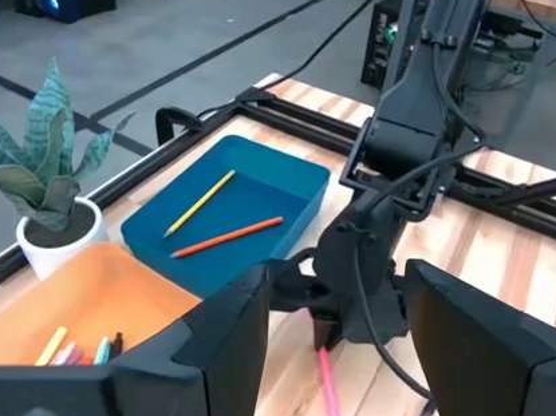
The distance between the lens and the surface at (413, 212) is 36.2 centimeters.
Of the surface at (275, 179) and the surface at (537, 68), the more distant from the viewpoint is the surface at (537, 68).
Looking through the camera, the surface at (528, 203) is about 69.0 centimeters away.
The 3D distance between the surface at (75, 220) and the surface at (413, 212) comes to 40.2 centimeters.
